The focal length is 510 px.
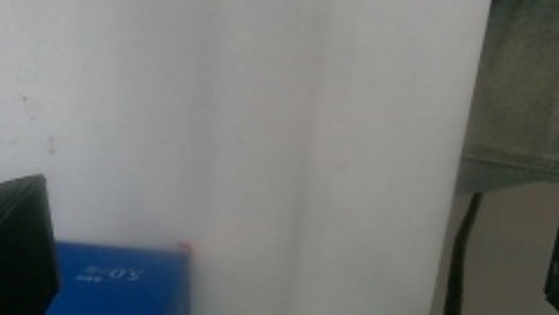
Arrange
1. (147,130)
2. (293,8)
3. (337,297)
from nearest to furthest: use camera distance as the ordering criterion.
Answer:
(293,8) < (147,130) < (337,297)

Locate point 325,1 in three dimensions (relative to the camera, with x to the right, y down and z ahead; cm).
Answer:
(2.2, -7.4, 24.5)

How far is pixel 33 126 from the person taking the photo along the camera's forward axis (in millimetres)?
271

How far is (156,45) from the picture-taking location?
0.833ft

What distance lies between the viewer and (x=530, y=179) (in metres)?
0.398

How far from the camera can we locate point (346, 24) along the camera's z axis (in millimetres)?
248

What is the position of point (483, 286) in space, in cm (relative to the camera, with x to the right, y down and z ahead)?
(42.2, 26.8, 105.9)

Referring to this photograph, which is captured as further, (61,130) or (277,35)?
(61,130)

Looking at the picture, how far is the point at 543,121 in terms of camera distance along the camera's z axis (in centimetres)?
36.8

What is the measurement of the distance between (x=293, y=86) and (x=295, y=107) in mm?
11

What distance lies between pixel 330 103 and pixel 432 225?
0.296 ft

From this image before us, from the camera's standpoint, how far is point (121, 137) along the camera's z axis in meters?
0.271

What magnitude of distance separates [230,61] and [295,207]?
0.286 feet

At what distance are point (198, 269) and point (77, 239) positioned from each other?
0.075 meters

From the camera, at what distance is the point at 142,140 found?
0.271 m

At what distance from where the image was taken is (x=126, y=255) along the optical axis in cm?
28.2

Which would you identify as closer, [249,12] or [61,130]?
[249,12]

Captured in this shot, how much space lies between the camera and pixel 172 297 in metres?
0.257

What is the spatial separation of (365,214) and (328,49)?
9.2 centimetres

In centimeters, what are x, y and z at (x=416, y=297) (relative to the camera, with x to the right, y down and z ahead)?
(8.0, 8.3, 29.8)

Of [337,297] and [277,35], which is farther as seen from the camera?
[337,297]

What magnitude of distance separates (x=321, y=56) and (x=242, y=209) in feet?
0.309

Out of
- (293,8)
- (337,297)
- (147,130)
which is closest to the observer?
(293,8)
